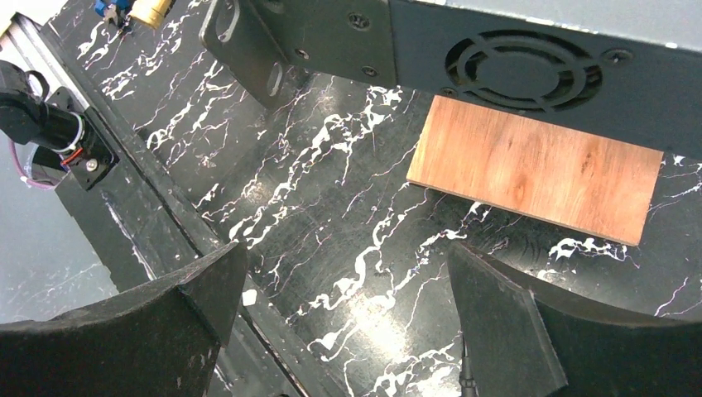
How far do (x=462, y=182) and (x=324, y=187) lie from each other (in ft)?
0.52

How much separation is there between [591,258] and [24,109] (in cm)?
68.0

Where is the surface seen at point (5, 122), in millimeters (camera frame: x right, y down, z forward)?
(-440, -101, 452)

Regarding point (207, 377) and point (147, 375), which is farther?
point (207, 377)

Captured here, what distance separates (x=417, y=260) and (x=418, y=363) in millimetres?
103

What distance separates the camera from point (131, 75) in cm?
55.8

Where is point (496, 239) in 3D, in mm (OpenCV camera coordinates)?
(148, 38, 365)

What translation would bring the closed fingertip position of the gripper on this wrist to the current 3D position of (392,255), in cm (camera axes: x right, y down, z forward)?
(4.7, 3.9, 24.2)

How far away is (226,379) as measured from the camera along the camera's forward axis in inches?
16.39

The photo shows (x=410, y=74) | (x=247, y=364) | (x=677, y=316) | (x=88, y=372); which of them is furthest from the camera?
(x=247, y=364)

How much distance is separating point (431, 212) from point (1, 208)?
68.0cm

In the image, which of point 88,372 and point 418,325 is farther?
point 418,325

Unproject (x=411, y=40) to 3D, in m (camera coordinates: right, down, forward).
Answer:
(0.015, -0.041, 0.090)

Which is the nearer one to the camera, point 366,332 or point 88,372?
point 88,372

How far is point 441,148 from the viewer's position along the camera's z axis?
38.7 centimetres

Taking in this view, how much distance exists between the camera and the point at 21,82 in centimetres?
46.4

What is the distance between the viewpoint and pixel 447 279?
1.217 ft

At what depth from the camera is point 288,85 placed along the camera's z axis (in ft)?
1.55

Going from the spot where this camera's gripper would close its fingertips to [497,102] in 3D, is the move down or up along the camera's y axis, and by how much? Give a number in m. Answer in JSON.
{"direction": "up", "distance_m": 0.048}

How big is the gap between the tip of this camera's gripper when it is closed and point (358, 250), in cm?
25.6

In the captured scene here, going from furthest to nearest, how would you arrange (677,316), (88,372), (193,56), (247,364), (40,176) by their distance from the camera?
1. (40,176)
2. (193,56)
3. (247,364)
4. (677,316)
5. (88,372)

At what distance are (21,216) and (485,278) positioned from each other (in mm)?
720

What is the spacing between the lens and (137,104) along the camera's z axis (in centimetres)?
54.2

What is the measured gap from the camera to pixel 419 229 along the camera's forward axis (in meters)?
0.39

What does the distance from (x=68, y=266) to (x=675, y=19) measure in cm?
66.2

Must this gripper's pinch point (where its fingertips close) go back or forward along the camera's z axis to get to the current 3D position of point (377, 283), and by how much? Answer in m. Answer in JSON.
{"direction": "forward", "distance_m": 0.240}

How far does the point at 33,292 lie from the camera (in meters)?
0.52
